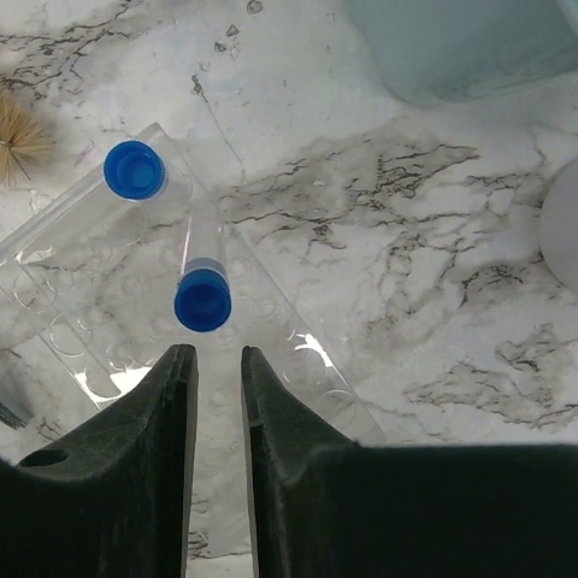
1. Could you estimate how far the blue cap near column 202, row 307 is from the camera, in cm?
Roughly 12.2 centimeters.
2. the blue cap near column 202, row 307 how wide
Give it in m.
Around 0.013 meters, I'd say.
